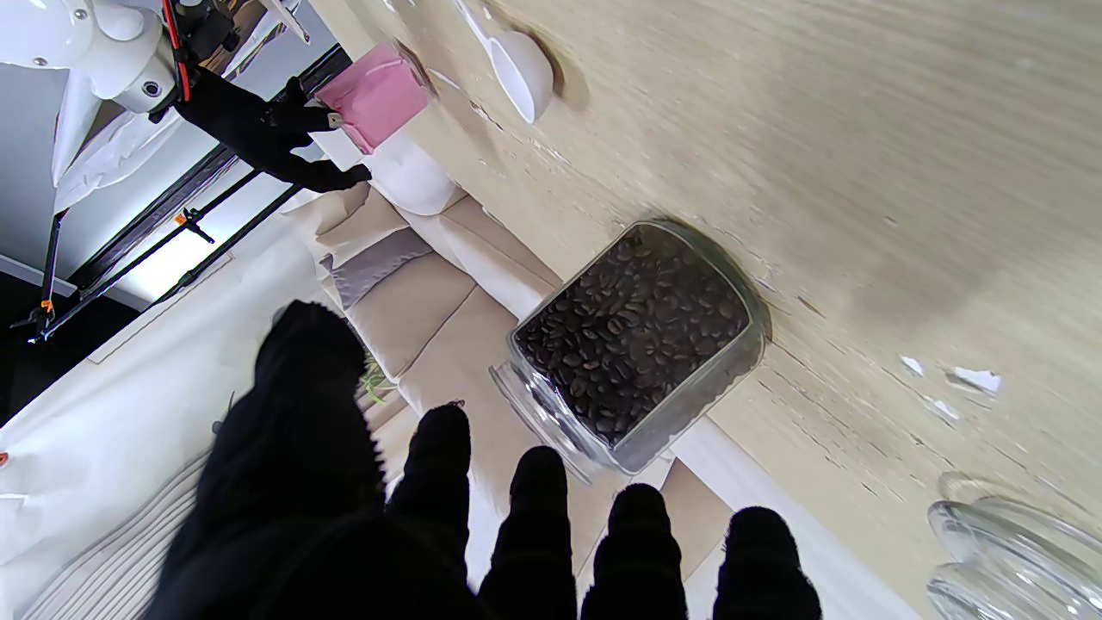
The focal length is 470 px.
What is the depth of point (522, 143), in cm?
42.3
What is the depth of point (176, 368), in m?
0.987
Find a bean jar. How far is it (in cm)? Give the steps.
Position in the image: (640, 343)
Edge pixels: (538, 434), (731, 261)
Size in pixels = sqrt((731 - 538)^2 + (434 - 261)^2) = 259 px
Real size ≈ 14.5 cm
Depth = focal length * real size / size in pixels = 470 * 14.5 / 259 = 26.3 cm
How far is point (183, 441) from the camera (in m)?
0.850
